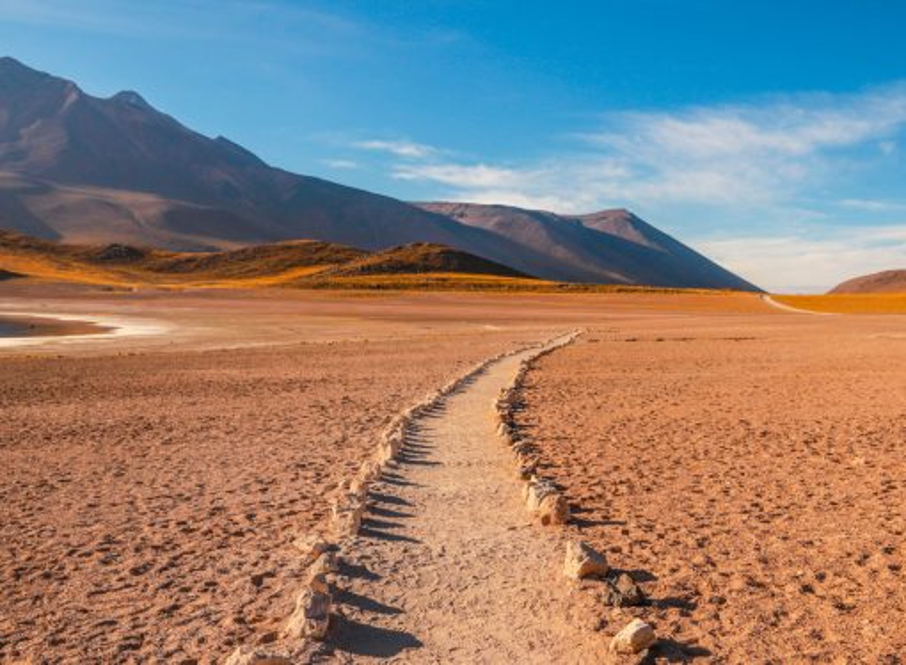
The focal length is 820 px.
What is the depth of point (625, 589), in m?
5.863
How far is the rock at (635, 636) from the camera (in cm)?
506.6
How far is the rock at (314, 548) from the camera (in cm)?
707.8
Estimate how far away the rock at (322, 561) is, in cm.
650.2
